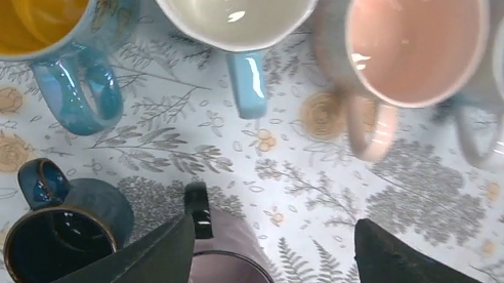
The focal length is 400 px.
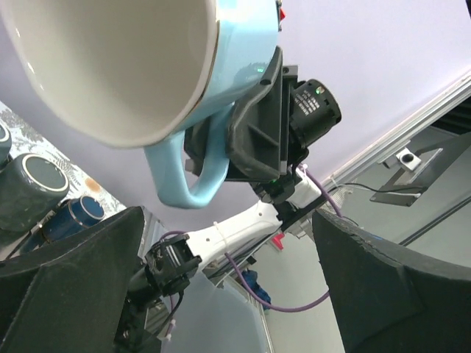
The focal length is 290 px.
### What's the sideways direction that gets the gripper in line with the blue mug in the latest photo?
Left.

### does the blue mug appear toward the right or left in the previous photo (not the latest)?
Left.

